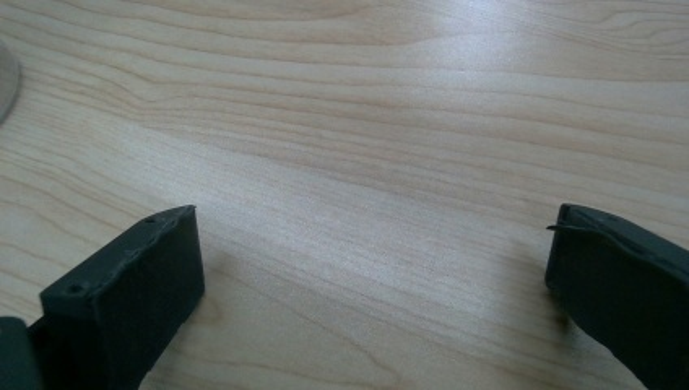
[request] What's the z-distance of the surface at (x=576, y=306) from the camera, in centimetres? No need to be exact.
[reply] Somewhere near 8cm.
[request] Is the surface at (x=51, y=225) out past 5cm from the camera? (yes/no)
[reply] yes
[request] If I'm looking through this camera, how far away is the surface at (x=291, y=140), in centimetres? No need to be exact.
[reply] The camera is 12cm from the surface at (x=291, y=140).
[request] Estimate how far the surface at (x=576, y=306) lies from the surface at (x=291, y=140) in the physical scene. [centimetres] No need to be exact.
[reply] approx 9cm
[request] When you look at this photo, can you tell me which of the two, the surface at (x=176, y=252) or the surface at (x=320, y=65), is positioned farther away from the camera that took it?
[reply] Looks like the surface at (x=320, y=65).
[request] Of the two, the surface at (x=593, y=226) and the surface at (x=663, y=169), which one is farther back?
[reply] The surface at (x=663, y=169) is farther.
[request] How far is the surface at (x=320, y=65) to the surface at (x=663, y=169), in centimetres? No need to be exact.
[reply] Just about 12cm.
